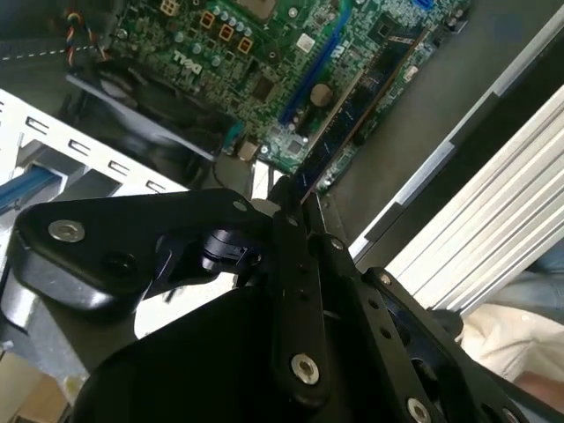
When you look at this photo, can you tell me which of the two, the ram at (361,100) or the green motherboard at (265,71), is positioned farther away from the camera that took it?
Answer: the green motherboard
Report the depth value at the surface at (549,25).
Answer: 17 centimetres
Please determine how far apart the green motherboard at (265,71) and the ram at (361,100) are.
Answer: 20 centimetres
